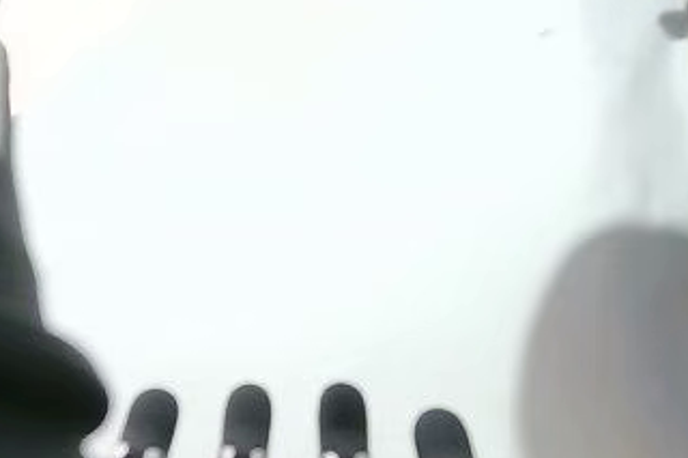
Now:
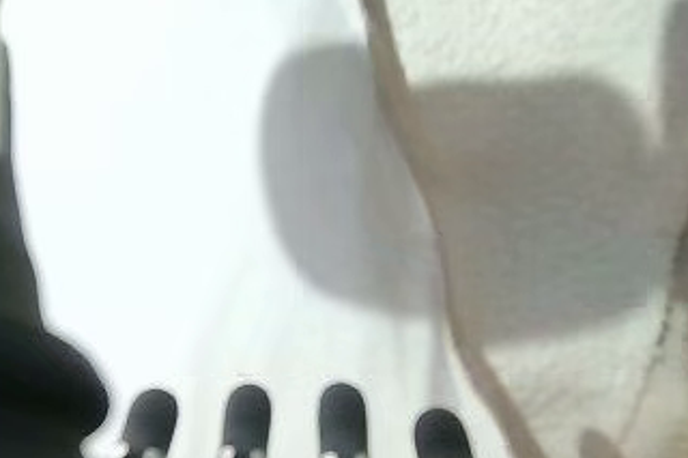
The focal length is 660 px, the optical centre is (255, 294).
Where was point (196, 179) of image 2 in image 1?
[446, 391]
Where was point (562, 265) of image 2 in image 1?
out of view
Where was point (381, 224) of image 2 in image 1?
out of view
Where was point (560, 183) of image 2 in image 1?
out of view
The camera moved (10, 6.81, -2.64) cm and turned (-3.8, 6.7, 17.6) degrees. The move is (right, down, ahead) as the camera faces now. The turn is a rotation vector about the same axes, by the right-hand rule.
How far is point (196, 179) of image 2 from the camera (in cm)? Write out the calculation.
Same point in image 1: (446, 391)
Lens distortion: small
With the camera's turn undone = (446, 391) rotated by (3.8, -6.7, -17.6) degrees = (378, 297)
Shift in x = 378 - 196 = 182 px
Pixels from centre = 378 - 255 = 123 px
Depth = (focal length * move right - pixels from centre * move ahead) / shift = (660 * 10 - 123 * (-2.64)) / 182 = (6600 - (-324.72)) / 182 = 6924.72 / 182 = 38.0 cm
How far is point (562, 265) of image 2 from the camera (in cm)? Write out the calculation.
Same point in image 1: out of view, so can't triangulate
Depth ≈ 33.2 cm
